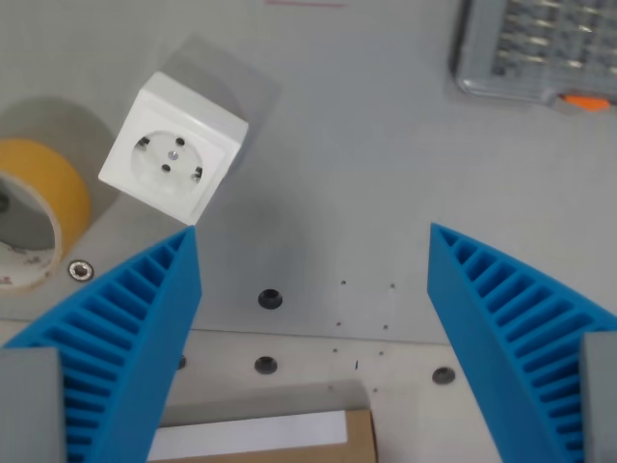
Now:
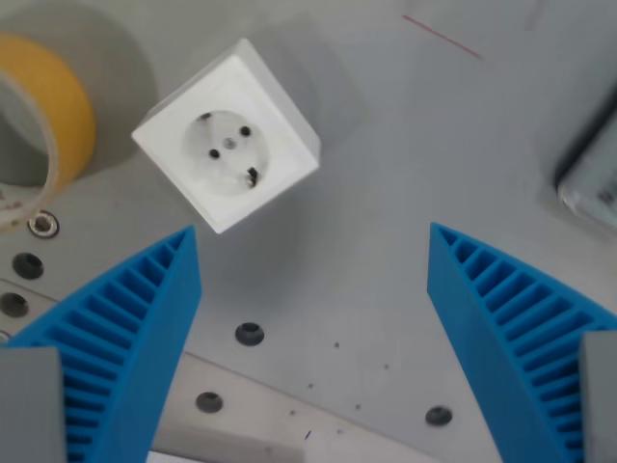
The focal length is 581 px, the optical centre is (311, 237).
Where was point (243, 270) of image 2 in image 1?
[241, 250]
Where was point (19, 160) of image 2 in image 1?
[43, 230]
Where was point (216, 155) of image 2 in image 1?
[168, 168]
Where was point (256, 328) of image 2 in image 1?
[276, 293]
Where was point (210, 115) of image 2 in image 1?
[148, 140]
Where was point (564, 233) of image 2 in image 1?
[485, 115]
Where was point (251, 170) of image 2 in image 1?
[197, 169]
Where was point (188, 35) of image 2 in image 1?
[116, 87]
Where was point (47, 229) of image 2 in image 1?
[85, 273]
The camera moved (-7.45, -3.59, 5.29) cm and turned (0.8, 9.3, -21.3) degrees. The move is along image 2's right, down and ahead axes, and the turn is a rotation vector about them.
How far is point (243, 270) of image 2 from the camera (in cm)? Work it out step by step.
In image 1: (241, 250)
Lens distortion: small
Without the rotation = (241, 250) rotated by (-0.8, -9.3, 21.3) degrees = (143, 214)
Parallax in x = 143 − 243 = -100 px
Pixels from centre = 143 − 311 = -168 px
Depth = (focal length × move right − pixels from centre × move ahead) / parallax = (581 × (-7.45) − (-168) × 5.29) / (-100) = (-4328.45 − (-888.72)) / (-100) = -3439.73 / (-100) = 34.4 cm
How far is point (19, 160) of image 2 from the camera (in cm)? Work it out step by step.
In image 1: (43, 230)
Lens distortion: small
Without the rotation = (43, 230) rotated by (-0.8, -9.3, 21.3) degrees = (-57, 113)
Parallax in x = -57 − 19 = -76 px
Pixels from centre = -57 − 311 = -368 px
Depth = (focal length × move right − pixels from centre × move ahead) / parallax = (581 × (-7.45) − (-368) × 5.29) / (-76) = (-4328.45 − (-1946.72)) / (-76) = -2381.73 / (-76) = 31.3 cm
